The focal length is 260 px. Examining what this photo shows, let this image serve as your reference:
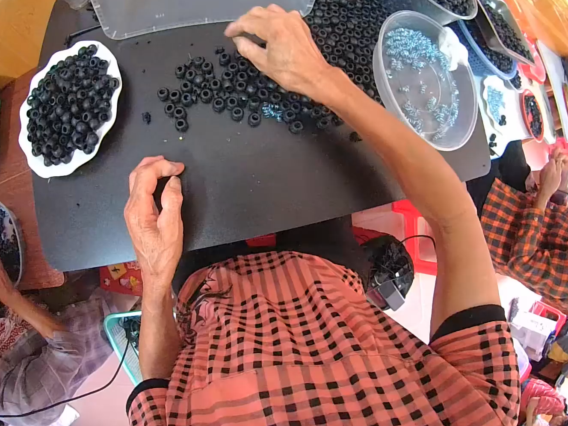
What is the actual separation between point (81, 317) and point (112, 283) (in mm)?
241

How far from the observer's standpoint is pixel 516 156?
616 millimetres

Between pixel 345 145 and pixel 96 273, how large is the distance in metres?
0.98

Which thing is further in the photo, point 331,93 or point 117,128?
point 117,128

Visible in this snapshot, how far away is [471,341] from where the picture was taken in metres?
0.16

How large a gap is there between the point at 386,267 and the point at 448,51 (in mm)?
624

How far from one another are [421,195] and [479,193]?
24.86 inches

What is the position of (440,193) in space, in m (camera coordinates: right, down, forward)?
(0.166, -0.018, 0.244)

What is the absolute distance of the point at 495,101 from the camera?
523 mm

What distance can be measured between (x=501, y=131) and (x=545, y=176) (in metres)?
0.21

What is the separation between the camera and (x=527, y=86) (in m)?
0.56

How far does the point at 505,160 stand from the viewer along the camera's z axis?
0.62m

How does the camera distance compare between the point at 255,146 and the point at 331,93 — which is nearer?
the point at 331,93

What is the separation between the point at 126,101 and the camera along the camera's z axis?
0.27m

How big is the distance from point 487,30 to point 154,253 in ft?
2.35

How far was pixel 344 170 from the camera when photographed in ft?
1.15

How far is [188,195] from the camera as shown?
301mm

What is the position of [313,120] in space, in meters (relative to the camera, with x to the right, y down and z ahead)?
(0.036, -0.116, 0.316)

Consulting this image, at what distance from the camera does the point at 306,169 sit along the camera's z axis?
0.33 m

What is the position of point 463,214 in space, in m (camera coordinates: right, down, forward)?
(0.192, 0.006, 0.236)
